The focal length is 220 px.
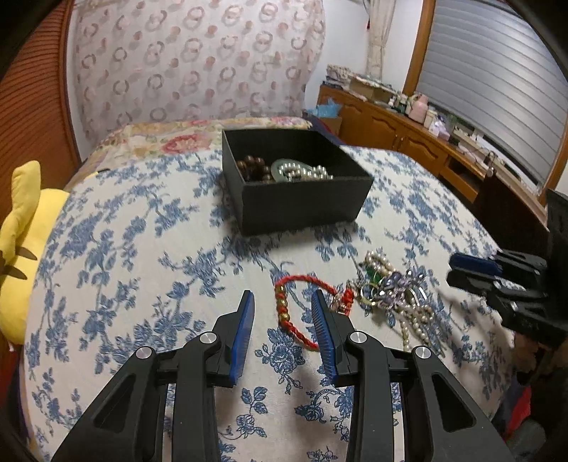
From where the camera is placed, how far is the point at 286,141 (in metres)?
0.261

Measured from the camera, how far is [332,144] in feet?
0.797

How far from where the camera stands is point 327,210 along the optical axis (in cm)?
20.3

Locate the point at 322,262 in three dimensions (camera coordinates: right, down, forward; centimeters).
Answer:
(3.4, 1.8, 18.8)

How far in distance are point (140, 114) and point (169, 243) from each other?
6.610 feet

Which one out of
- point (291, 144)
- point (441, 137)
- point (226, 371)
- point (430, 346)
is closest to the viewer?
point (226, 371)

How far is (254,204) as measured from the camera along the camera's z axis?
0.551 ft

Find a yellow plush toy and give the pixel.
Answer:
[21, 256]

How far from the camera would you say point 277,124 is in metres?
1.209

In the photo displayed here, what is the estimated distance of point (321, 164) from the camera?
0.270m

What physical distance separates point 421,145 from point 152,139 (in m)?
1.619

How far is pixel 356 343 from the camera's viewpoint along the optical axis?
2.86 inches

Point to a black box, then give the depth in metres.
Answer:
[305,199], 0.182 metres

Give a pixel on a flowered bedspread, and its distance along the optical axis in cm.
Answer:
[178, 138], 96.2 cm

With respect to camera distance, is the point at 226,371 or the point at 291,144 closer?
the point at 226,371

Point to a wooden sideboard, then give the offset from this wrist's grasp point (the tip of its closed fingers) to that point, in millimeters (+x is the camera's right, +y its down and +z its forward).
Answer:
[408,142], offset (854, -714, 1072)

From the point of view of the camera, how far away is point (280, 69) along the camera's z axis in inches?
61.72

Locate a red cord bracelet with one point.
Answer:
(295, 321)

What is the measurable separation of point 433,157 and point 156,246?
148.3 centimetres

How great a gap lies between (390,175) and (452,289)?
0.744ft

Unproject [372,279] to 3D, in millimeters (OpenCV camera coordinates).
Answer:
(79, 33, 181)

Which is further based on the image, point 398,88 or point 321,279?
point 398,88
